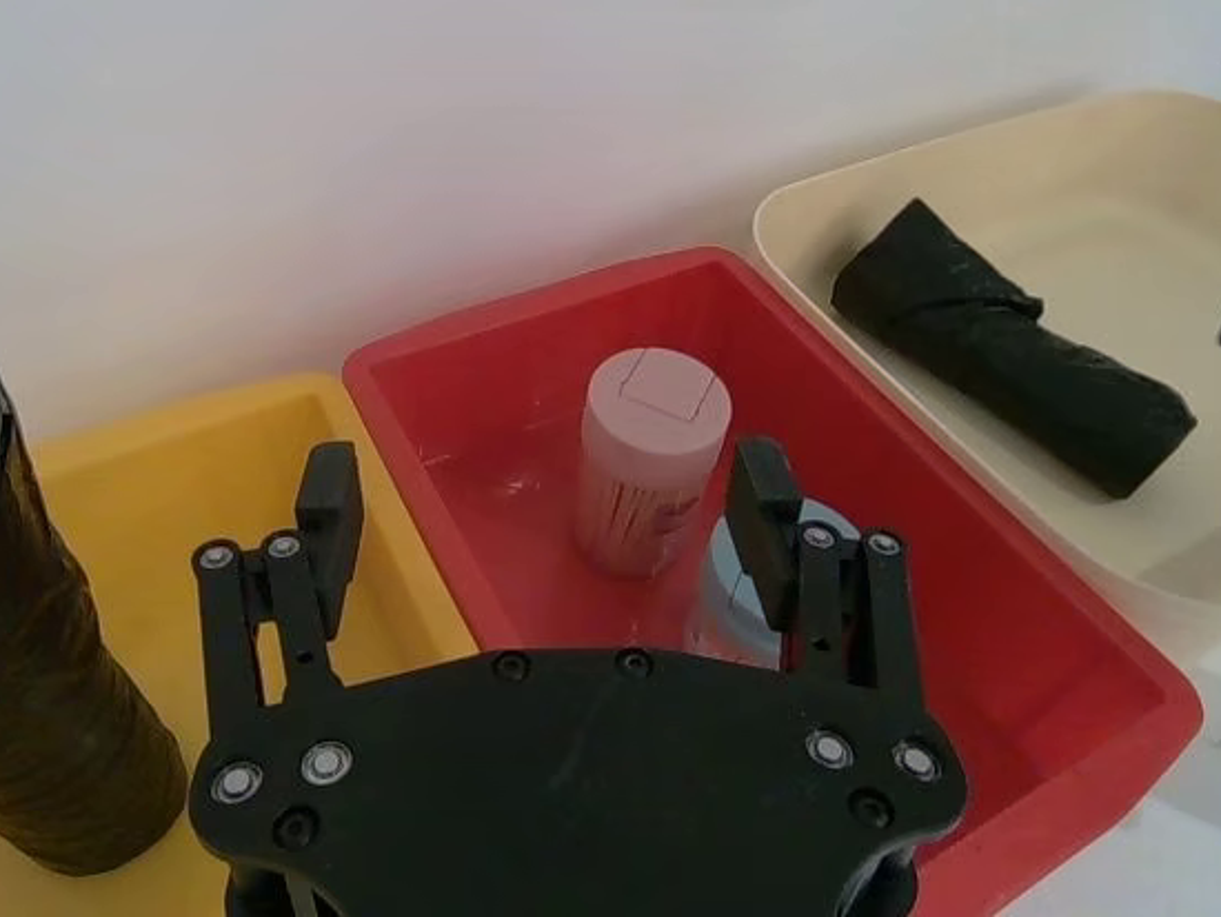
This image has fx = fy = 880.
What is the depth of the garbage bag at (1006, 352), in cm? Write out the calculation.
Real span ≈ 17.0 cm
Edge pixels: (866, 247), (1159, 467)
Span in the image = sqrt((1159 - 866)^2 + (467 - 247)^2) = 366 px
Depth = focal length * real span / span in the image = 880 * 17.0 / 366 = 40.9 cm
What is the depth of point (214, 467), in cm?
32.0
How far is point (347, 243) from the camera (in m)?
0.328
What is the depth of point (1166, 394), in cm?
40.1
